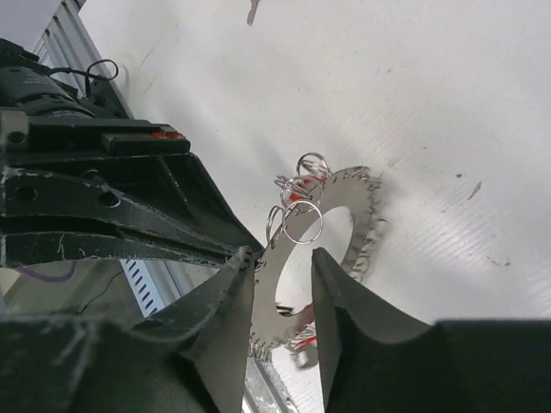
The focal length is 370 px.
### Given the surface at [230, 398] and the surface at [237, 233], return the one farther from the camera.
The surface at [237, 233] is further away.

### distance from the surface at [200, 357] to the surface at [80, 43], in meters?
Somewhere around 0.681 metres.

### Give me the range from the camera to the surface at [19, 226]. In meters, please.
Looks like 0.170 metres.

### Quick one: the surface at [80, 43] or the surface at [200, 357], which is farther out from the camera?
The more distant is the surface at [80, 43].

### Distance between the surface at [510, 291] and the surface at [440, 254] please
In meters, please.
roughly 0.052 metres

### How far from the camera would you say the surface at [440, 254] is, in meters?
Its depth is about 0.278 metres.

